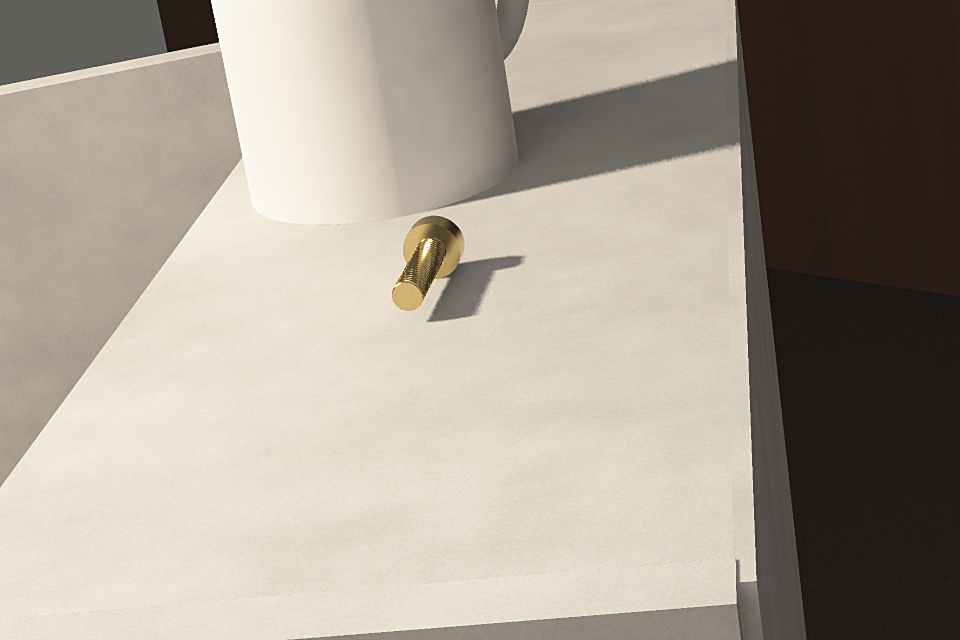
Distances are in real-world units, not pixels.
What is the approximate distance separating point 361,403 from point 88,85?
410 mm

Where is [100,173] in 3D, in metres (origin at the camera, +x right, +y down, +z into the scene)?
(-0.157, -0.060, 0.841)

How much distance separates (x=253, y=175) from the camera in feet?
1.98

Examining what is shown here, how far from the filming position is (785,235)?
465.2 centimetres

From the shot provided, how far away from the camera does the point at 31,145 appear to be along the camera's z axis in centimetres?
83.1

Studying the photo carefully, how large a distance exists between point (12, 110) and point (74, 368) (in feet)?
0.37

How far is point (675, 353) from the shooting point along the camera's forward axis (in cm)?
45.7

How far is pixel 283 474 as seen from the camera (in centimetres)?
42.8

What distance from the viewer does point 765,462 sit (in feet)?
1.66

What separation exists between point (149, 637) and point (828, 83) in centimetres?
416.8

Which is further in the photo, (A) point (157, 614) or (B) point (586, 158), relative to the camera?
(B) point (586, 158)

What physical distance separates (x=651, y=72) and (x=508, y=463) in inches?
11.97

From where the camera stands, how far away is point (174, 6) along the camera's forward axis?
5.90m

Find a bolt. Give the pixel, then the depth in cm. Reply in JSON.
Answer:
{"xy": [427, 259], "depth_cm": 51.1}

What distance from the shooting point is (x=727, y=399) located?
16.89 inches

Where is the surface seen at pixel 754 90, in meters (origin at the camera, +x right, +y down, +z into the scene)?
(0.615, -0.514, 4.562)

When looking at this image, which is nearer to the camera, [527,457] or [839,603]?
[527,457]

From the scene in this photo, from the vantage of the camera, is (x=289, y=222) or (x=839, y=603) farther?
(x=839, y=603)
